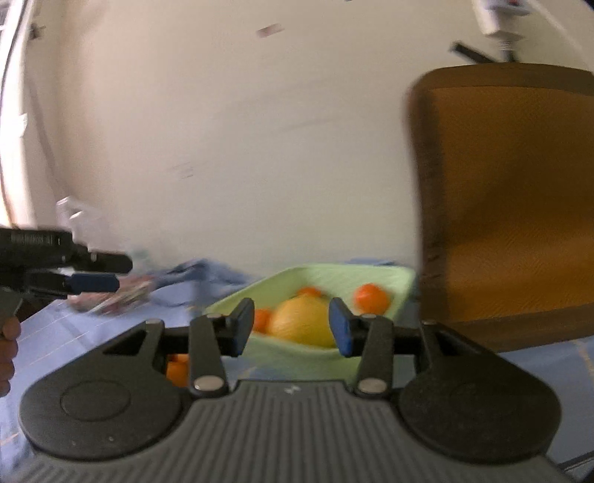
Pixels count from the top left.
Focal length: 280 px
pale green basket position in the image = x=394, y=276
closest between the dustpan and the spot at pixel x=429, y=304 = Not in this picture
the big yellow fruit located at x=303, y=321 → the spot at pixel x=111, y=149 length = 58.1 centimeters
